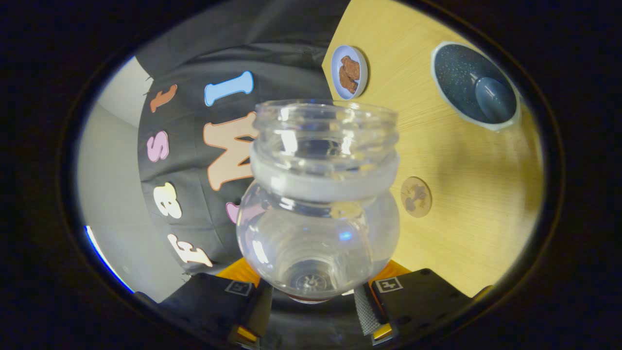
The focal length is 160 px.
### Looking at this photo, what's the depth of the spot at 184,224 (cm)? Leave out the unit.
68

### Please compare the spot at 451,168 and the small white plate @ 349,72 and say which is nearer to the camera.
spot at 451,168

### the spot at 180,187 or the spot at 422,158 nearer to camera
spot at 422,158

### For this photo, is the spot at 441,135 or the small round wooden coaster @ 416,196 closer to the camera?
spot at 441,135

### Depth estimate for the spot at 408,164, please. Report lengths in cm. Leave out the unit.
29

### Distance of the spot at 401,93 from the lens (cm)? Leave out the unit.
24

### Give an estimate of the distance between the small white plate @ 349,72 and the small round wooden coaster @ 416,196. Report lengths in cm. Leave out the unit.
40

